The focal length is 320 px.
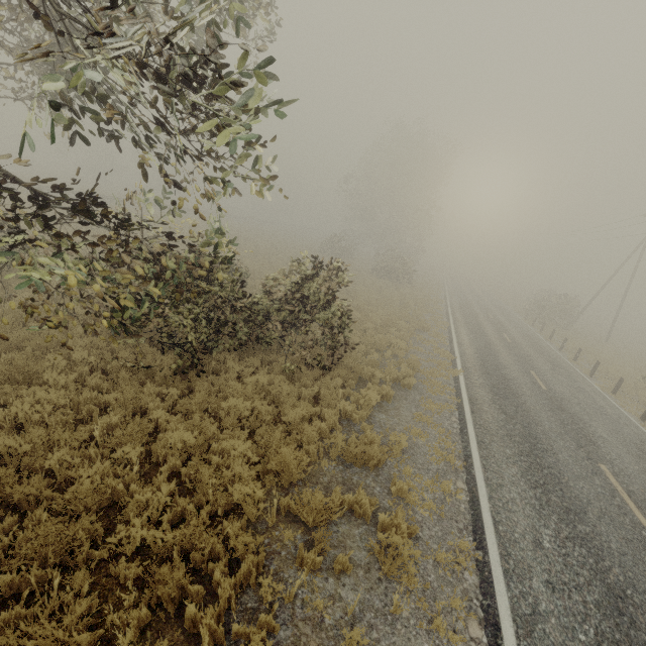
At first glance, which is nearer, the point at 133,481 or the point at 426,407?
the point at 133,481

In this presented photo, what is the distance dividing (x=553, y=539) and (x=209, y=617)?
247 inches

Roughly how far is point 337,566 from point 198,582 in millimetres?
1932

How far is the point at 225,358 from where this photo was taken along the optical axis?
965 centimetres

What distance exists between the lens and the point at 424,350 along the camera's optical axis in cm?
1539

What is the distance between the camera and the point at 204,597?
420 cm

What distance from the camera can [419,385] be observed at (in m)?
11.7

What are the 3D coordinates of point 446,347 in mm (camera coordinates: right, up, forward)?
(6460, -1292, 16875)

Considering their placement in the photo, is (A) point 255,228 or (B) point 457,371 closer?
(B) point 457,371

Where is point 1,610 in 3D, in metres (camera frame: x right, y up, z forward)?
(-3.64, -3.25, 3.65)

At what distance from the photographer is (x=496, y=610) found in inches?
187

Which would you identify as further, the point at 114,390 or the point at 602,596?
the point at 114,390

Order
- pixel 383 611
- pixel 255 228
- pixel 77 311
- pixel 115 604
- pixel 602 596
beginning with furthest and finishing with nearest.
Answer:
pixel 255 228
pixel 77 311
pixel 602 596
pixel 383 611
pixel 115 604

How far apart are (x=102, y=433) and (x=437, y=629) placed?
6363 mm

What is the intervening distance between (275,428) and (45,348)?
19.6ft

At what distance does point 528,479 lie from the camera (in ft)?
25.3

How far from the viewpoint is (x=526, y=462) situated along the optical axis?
837 centimetres

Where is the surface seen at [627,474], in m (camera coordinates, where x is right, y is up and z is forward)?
(8.48, -4.23, 9.00)

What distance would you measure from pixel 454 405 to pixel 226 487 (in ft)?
26.8

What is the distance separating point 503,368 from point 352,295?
9.85m

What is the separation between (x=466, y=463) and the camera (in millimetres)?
7961

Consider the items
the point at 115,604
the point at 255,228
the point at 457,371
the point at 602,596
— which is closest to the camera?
the point at 115,604

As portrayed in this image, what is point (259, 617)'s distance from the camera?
388cm
